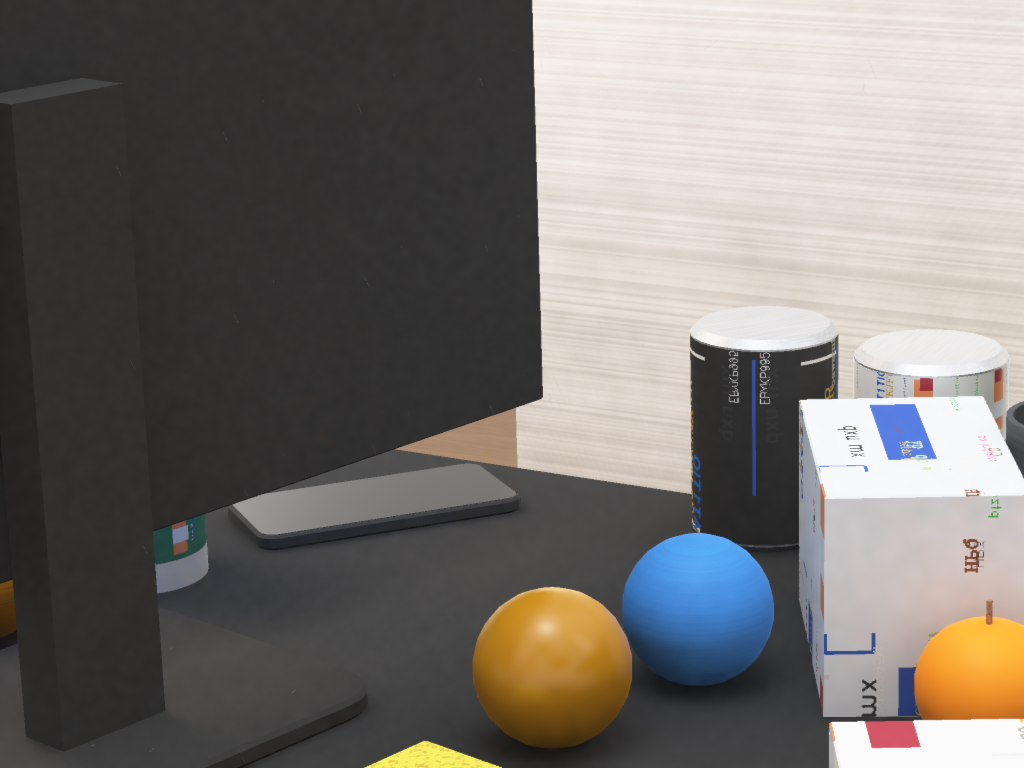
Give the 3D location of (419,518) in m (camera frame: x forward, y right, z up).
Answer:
(1.405, -0.048, -0.070)

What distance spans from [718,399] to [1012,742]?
0.403m

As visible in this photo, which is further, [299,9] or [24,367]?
[299,9]

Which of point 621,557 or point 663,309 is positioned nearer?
point 621,557

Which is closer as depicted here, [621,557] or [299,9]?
[299,9]

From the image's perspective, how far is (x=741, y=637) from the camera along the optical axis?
1.162 m

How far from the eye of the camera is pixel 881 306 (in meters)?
1.725

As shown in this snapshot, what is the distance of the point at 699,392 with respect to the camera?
4.433ft

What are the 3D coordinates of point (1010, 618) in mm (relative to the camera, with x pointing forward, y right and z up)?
(1138, 209, -98)

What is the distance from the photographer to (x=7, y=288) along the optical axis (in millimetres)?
1072

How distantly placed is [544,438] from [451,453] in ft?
7.175

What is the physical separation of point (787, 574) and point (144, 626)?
0.343 meters

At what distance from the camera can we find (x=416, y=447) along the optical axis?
4098 mm

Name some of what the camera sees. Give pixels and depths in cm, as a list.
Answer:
- box (901, 539): 113.0 cm
- phone (372, 506): 141.7 cm

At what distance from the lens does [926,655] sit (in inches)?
43.52

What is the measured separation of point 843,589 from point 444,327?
0.254 meters

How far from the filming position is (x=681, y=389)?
1.815 meters

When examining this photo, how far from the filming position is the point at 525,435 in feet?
6.194
